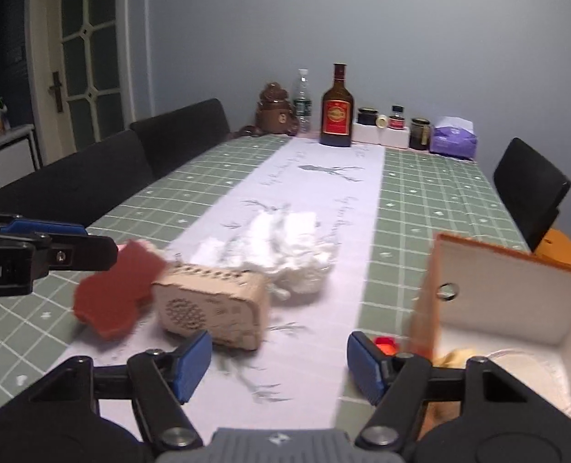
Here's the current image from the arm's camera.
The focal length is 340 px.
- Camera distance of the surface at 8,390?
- 25.2cm.
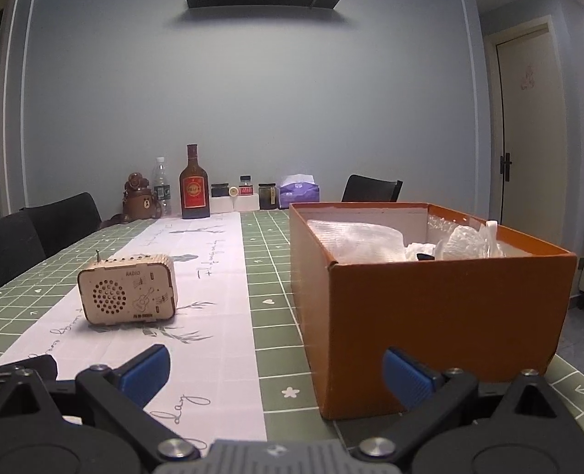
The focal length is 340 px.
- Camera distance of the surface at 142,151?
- 122.5cm.
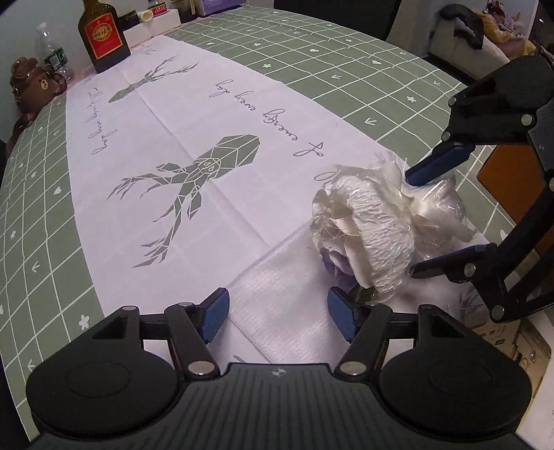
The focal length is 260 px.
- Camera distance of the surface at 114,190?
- 22.6cm.
